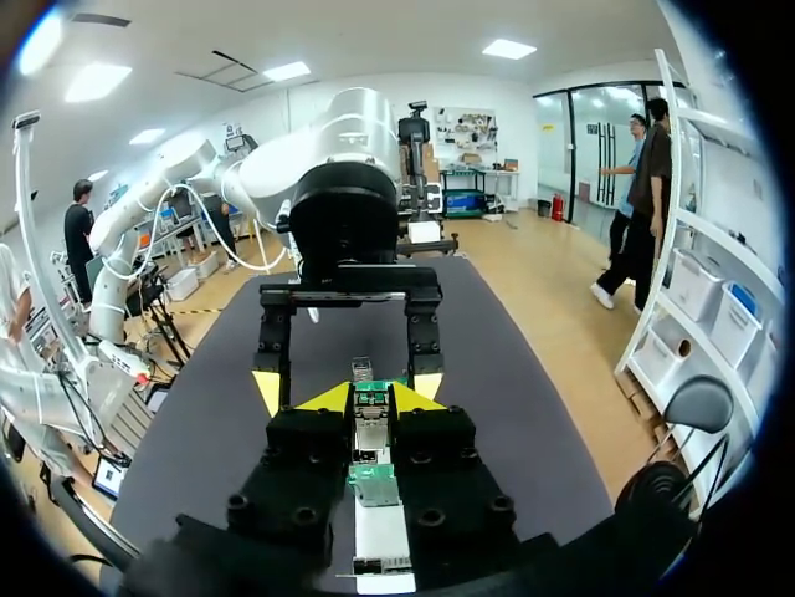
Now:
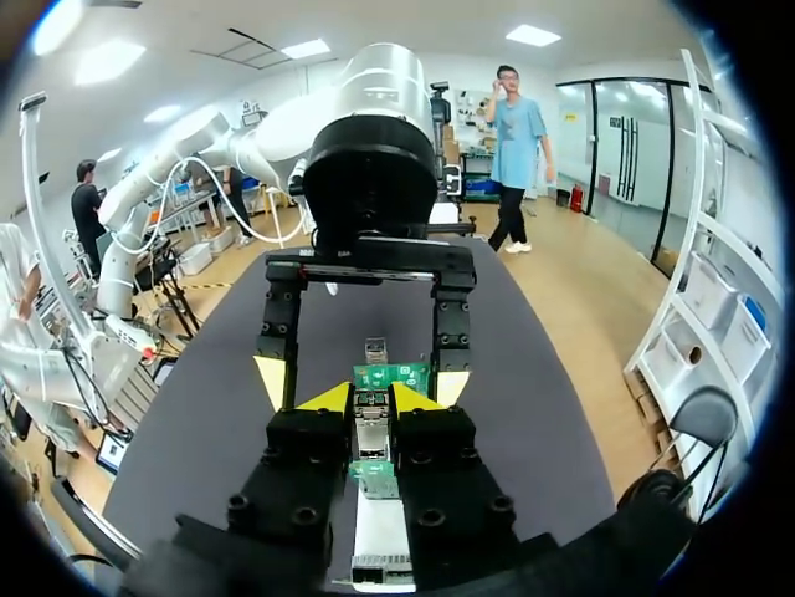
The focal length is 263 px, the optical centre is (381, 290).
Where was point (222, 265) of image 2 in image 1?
[209, 291]
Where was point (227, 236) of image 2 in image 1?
[213, 262]
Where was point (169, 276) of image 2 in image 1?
[157, 302]
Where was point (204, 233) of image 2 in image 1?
[190, 258]
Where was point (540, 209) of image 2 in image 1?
[522, 221]
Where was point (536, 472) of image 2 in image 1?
[523, 472]
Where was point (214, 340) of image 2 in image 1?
[209, 362]
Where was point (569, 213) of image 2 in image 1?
[551, 222]
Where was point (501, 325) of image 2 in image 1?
[482, 338]
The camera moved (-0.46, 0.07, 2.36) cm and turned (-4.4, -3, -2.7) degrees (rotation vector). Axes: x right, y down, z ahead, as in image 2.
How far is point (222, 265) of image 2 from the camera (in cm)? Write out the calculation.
In image 1: (209, 291)
Lens distortion: too large to triangulate
Estimated depth: about 255.6 cm
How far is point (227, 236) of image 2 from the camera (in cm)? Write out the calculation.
In image 1: (213, 262)
Lens distortion: too large to triangulate
Estimated depth: about 304.5 cm
